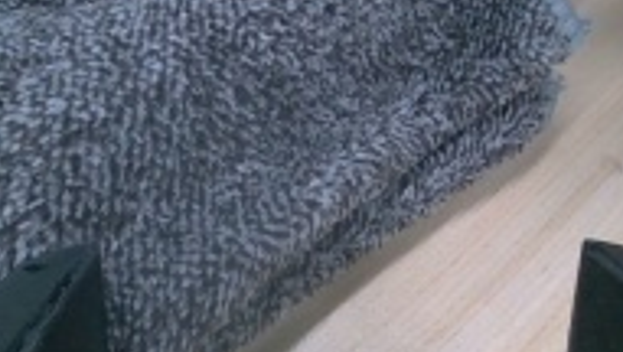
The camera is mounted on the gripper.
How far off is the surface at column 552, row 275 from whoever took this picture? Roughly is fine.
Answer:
around 16cm
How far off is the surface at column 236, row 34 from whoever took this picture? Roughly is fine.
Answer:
around 12cm
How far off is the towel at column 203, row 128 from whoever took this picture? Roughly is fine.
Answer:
around 11cm
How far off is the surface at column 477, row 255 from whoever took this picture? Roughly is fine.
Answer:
around 16cm
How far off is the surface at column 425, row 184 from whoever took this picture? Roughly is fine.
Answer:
around 15cm
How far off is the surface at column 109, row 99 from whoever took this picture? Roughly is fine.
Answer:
around 10cm
